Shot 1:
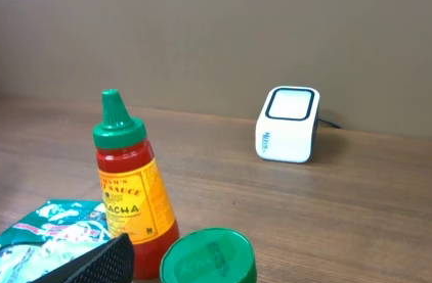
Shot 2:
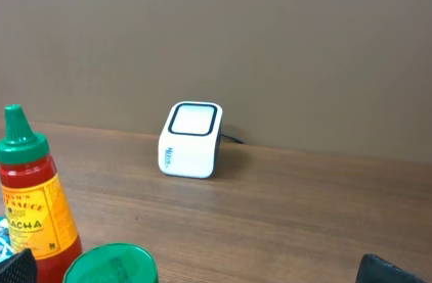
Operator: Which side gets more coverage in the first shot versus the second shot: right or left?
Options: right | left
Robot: left
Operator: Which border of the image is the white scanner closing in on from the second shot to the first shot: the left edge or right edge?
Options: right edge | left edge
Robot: right edge
